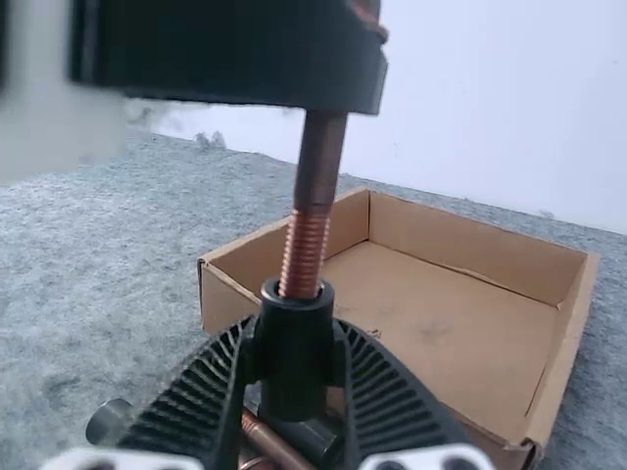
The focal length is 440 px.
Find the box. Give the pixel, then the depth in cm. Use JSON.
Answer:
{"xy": [446, 312], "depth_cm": 25.4}

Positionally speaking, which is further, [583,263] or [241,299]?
[583,263]

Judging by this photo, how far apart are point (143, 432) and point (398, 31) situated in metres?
0.387

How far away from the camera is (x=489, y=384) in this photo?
8.19 inches

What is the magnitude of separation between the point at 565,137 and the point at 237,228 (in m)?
0.272

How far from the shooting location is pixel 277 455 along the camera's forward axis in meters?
0.164

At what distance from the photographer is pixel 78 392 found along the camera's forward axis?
0.629 feet

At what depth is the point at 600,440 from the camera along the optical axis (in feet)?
0.612

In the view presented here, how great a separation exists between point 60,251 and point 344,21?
281mm

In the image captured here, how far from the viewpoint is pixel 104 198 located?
36.5 cm

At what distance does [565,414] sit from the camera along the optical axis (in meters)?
0.197

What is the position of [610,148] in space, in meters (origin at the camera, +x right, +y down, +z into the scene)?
(0.225, -0.068, 0.346)

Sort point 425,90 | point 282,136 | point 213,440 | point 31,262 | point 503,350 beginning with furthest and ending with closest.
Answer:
1. point 282,136
2. point 425,90
3. point 31,262
4. point 503,350
5. point 213,440

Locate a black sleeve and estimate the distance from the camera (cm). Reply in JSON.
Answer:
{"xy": [292, 364], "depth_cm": 11.1}

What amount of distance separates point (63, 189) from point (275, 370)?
1.124 ft

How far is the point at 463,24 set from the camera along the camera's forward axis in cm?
36.4

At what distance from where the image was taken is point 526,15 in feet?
1.124

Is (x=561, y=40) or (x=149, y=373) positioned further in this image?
(x=561, y=40)

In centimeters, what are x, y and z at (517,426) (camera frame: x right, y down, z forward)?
(8.3, 8.1, 18.9)

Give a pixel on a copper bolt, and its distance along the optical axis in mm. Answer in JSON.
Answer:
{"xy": [276, 443], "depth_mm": 167}
